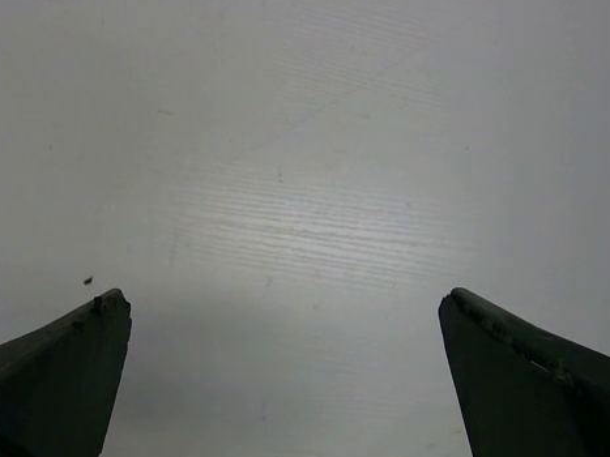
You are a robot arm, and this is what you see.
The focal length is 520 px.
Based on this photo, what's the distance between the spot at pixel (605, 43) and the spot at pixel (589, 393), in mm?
456
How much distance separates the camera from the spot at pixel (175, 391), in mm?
357
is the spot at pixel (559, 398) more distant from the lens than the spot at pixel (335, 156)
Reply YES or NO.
NO
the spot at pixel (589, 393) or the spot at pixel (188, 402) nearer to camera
spot at pixel (589, 393)
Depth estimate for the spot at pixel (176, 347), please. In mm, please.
360
